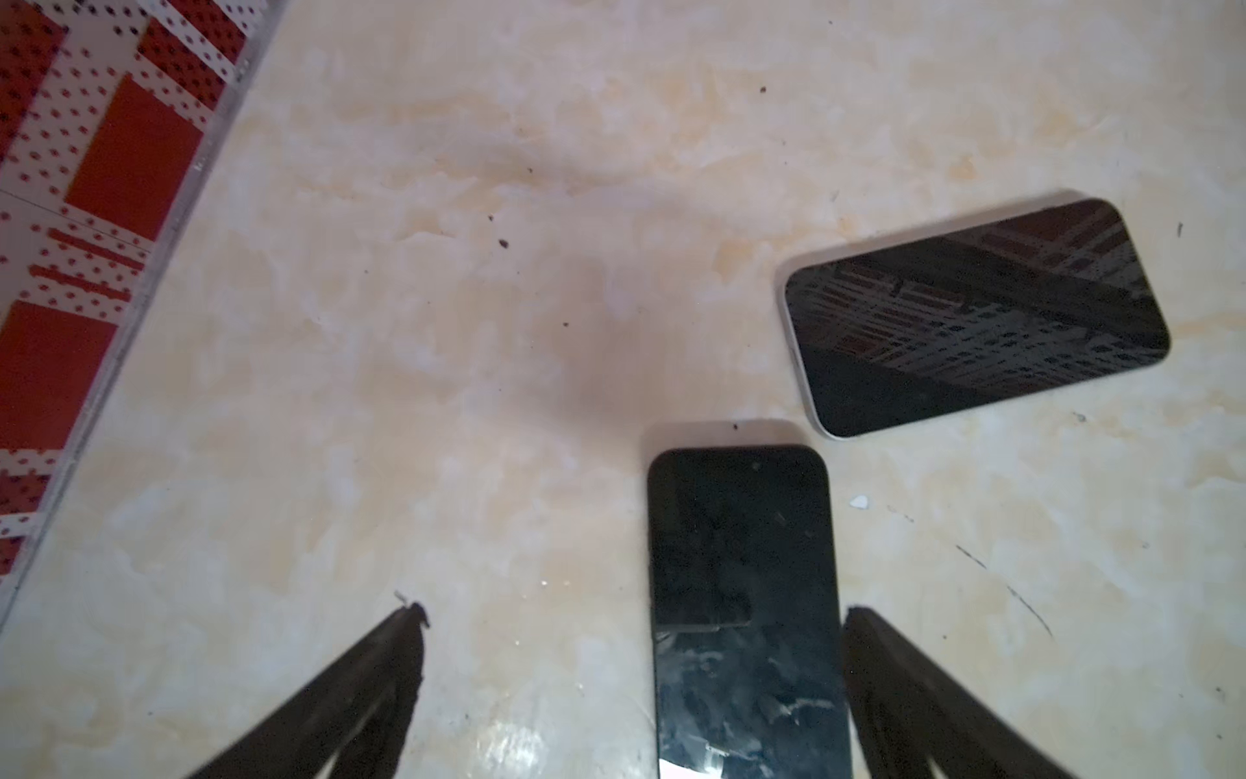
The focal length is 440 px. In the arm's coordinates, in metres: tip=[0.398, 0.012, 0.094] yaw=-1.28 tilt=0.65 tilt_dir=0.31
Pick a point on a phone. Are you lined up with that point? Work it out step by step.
Phone: at (750, 709)
Going straight down, the gripper lands at: (632, 559)
Offset right in the picture ≈ 0.044 m
Offset up in the picture ≈ -0.051 m
Picture right, in the arm's axes = (cos(yaw), sin(yaw)) = (cos(-1.28), sin(-1.28)) = (0.287, -0.958)
Picture up, in the arm's axes = (-sin(yaw), cos(yaw)) = (0.958, 0.287)
Move = offset right × picture right + offset up × picture up = 0.044 × (0.287, -0.958) + (-0.051) × (0.958, 0.287) = (-0.036, -0.057) m
Target = tip + move = (0.398, 0.012) + (-0.036, -0.057) = (0.362, -0.045) m
Distance to move = √((-0.036)² + (-0.057)²) = 0.067 m
Lined up (within 0.02 m)? 0.067 ≥ 0.02, so no
